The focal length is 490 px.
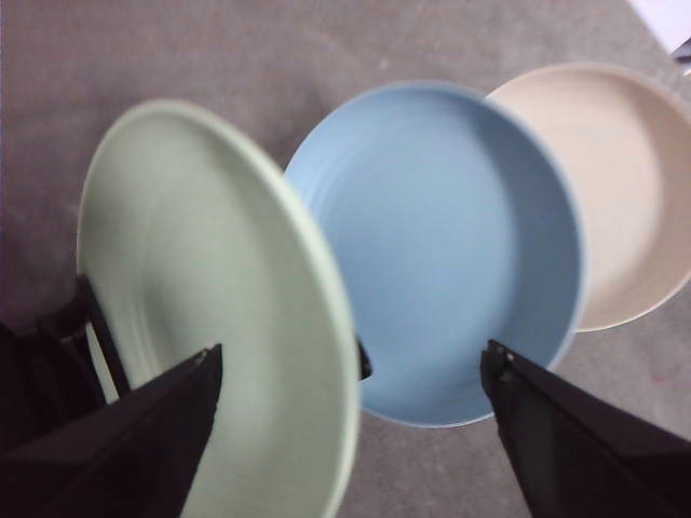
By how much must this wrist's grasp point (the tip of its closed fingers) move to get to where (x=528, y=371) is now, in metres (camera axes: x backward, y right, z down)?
(0.022, 0.039, -0.002)

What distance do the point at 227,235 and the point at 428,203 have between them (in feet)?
0.435

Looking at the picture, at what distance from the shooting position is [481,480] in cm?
36.4

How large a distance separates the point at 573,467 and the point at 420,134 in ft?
0.768

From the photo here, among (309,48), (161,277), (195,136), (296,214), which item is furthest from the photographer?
(309,48)

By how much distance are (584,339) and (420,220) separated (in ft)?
0.833

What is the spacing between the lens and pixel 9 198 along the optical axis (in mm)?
320

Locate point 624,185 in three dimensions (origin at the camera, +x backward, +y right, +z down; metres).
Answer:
(-0.368, 0.202, -0.056)

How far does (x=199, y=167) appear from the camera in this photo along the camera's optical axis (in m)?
0.220

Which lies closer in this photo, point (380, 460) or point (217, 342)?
point (217, 342)

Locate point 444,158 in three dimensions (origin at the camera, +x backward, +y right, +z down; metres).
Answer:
(-0.290, 0.054, -0.060)

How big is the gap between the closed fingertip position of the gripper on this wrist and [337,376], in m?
0.036

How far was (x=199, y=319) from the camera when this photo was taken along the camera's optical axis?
0.240 metres

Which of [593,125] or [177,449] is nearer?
[177,449]

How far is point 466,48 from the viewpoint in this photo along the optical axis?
1.891ft

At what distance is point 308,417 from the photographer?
0.183 m

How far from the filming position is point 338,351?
0.166m

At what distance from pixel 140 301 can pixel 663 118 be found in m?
0.360

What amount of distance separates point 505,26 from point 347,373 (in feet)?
1.984

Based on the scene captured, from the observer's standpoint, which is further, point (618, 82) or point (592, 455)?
point (618, 82)

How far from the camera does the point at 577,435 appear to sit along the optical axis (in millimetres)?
89

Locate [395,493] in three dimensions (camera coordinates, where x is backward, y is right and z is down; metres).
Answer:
(-0.337, 0.029, 0.160)

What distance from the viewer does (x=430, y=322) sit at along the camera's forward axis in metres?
0.300

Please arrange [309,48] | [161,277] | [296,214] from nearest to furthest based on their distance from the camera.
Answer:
[296,214] → [161,277] → [309,48]

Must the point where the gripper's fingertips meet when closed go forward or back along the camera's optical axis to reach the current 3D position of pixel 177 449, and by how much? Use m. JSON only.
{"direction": "back", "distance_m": 0.029}

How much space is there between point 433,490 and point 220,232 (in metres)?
0.246

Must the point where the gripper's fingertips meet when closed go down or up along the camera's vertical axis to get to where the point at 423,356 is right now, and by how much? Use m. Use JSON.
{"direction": "down", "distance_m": 0.033}
